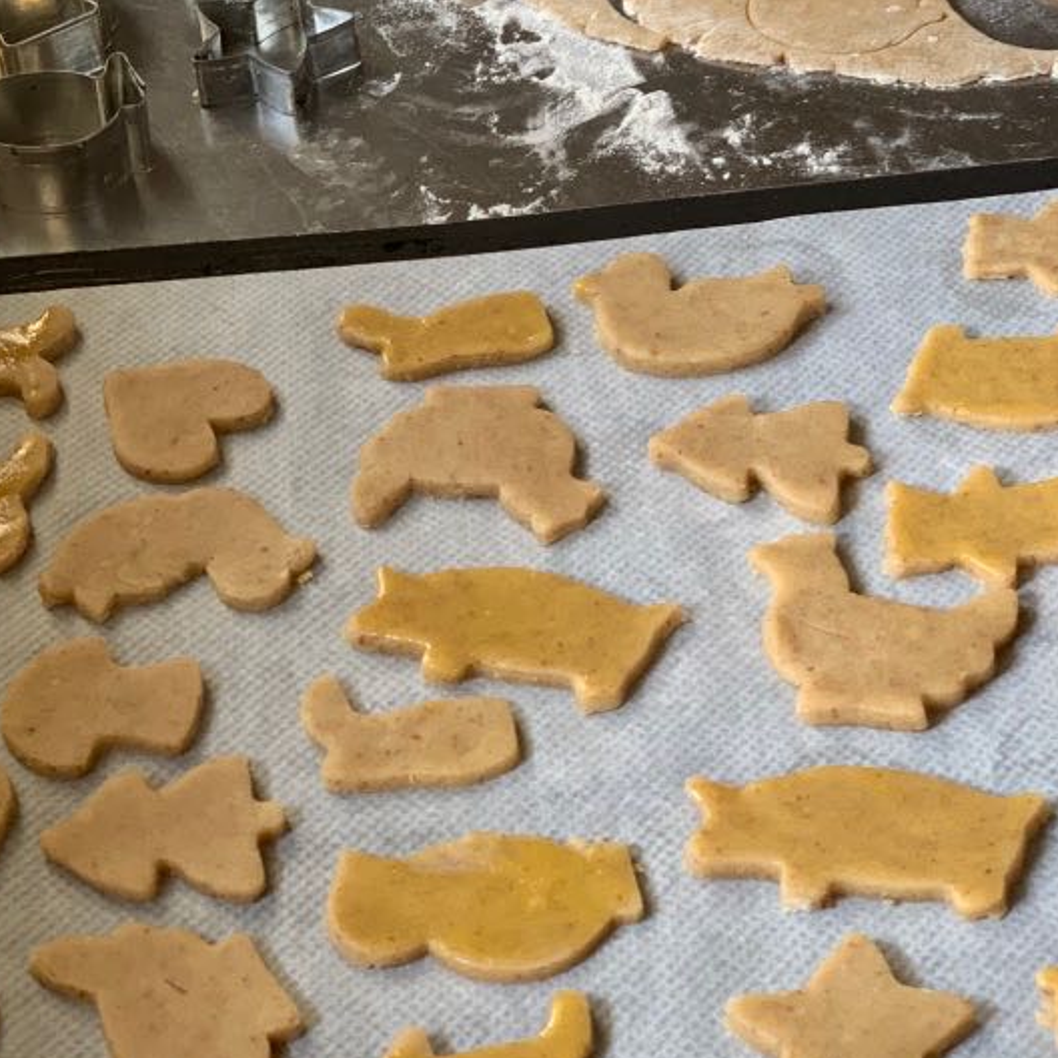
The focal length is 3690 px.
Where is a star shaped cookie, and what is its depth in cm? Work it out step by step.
Location: (852, 1040)
Edges: (736, 1036), (962, 1036)
Size in the image = 962 - 736 = 226 px
True size: about 4.8 cm
Distance = focal length * true size / size in the image = 3690 * 4.8 / 226 = 78.4 cm
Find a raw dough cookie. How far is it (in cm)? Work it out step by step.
Location: (868, 836)
Edges: (700, 828), (1028, 844)
Size in the image = sqrt((1028 - 700)^2 + (844 - 828)^2) = 328 px
True size: about 7.3 cm
Distance = focal length * true size / size in the image = 3690 * 7.3 / 328 = 82.1 cm
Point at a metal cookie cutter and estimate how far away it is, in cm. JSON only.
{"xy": [27, 141], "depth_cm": 99.1}
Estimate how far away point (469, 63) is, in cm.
101.2
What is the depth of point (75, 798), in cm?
83.2
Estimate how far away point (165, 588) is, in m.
0.872
